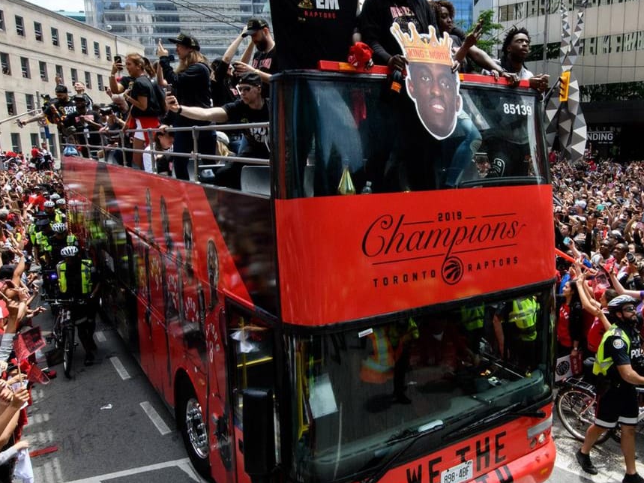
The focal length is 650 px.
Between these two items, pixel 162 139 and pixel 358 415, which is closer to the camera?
pixel 358 415

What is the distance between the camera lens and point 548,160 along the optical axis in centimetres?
595

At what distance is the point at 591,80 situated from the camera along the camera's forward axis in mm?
53996

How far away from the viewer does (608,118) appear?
164 feet

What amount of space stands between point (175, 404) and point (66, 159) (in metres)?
11.2

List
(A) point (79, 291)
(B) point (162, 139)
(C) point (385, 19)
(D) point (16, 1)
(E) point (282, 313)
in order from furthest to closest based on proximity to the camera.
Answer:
1. (D) point (16, 1)
2. (A) point (79, 291)
3. (B) point (162, 139)
4. (C) point (385, 19)
5. (E) point (282, 313)

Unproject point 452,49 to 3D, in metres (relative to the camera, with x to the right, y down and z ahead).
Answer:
(1.14, -1.63, 5.61)

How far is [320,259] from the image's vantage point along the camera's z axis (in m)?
4.62

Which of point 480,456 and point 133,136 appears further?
point 133,136

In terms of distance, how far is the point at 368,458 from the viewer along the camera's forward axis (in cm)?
478

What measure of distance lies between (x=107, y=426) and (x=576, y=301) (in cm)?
679

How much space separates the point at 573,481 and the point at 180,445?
4920 millimetres

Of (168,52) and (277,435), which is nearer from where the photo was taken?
(277,435)

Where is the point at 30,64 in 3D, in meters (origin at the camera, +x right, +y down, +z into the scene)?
(-27.09, -16.47, 69.30)

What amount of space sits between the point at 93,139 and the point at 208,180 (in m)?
9.94

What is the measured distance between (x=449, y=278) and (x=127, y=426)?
19.6 ft

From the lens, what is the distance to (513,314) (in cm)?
562

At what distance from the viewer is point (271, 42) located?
9245 millimetres

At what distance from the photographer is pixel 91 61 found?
270 ft

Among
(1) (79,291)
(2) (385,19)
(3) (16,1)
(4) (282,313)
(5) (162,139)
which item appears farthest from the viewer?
(3) (16,1)

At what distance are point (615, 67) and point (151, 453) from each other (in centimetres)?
5433

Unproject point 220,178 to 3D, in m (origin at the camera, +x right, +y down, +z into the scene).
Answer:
(-0.91, -0.58, 6.46)

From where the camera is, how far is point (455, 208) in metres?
5.16
